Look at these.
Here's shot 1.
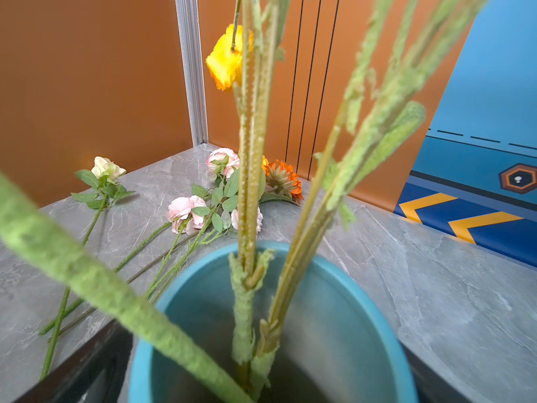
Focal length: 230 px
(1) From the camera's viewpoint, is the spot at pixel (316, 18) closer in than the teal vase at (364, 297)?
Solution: no
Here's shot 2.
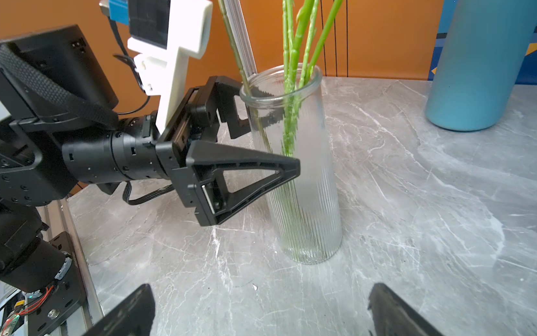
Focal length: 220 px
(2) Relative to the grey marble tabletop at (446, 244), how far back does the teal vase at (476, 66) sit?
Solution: Looks like 0.059 meters.
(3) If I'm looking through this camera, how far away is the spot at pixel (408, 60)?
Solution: 0.548 meters, roughly.
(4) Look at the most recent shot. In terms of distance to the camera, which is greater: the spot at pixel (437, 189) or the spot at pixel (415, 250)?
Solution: The spot at pixel (437, 189).
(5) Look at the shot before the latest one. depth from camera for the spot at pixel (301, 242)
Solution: 0.075 meters.
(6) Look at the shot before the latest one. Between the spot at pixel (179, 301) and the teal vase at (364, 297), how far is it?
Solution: About 0.061 meters apart.
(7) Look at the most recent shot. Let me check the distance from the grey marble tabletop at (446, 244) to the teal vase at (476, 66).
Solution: About 0.234 meters, straight-line.
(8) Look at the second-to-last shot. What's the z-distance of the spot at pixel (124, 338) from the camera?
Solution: It's 0.084 meters away.
